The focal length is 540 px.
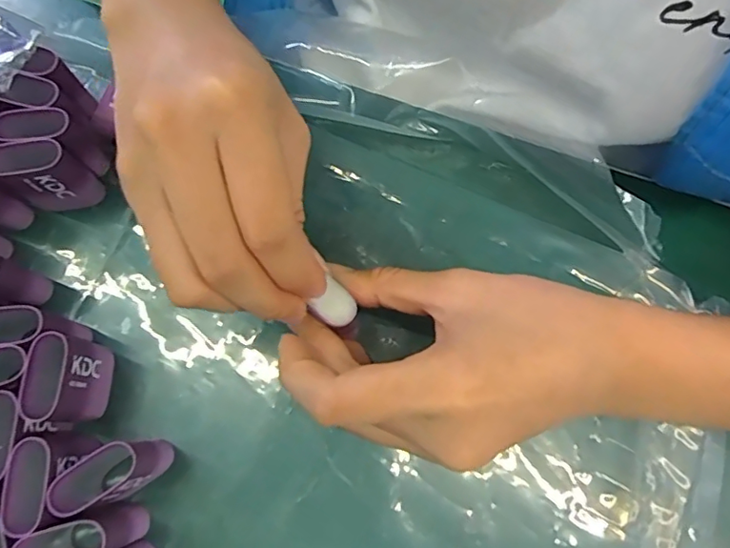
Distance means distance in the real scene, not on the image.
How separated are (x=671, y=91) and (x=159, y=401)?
9.83 inches

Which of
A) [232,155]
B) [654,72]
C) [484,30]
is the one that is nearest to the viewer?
[232,155]

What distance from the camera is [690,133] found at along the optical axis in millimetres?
210

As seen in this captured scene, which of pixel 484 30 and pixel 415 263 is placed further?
pixel 415 263

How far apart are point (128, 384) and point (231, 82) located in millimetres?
160

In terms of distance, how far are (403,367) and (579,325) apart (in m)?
0.070

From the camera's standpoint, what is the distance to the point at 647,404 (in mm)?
206

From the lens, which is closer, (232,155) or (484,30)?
(232,155)

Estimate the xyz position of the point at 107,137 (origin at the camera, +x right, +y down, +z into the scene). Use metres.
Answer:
(-0.133, -0.070, 0.277)

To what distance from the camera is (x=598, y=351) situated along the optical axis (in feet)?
0.634

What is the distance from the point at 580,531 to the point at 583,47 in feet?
0.645

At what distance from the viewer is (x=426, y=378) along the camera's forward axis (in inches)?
6.74

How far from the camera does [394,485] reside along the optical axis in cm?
23.6

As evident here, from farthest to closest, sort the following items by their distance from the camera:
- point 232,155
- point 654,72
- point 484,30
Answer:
point 484,30 → point 654,72 → point 232,155

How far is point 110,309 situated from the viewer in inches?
10.29

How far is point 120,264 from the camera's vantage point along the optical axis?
0.269 m

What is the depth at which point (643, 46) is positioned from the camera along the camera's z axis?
0.611ft

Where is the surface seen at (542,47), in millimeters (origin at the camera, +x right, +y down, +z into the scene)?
(71, -91, 216)

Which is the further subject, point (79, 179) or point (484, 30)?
point (79, 179)

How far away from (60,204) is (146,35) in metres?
0.108

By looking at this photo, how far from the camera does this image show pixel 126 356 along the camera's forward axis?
0.256 meters

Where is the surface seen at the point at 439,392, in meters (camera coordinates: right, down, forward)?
(0.024, 0.037, 0.170)

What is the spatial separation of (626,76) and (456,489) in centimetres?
18.1
